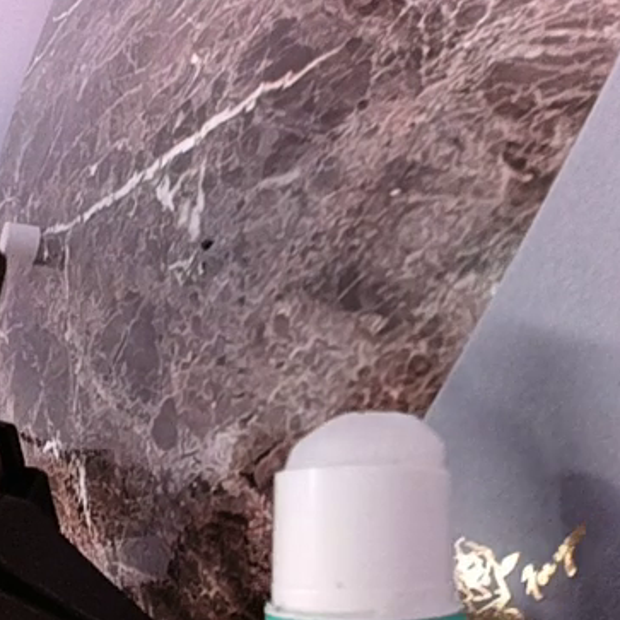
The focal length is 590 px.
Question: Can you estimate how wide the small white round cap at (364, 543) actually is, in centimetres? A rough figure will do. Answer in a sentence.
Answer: The breadth of the small white round cap at (364, 543) is about 2 centimetres.

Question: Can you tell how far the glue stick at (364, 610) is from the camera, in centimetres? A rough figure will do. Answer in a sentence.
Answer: Along the camera's viewing axis, the glue stick at (364, 610) is 6 centimetres out.

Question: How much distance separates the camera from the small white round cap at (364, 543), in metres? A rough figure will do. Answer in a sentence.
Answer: The camera sees the small white round cap at (364, 543) at a depth of 0.06 metres.

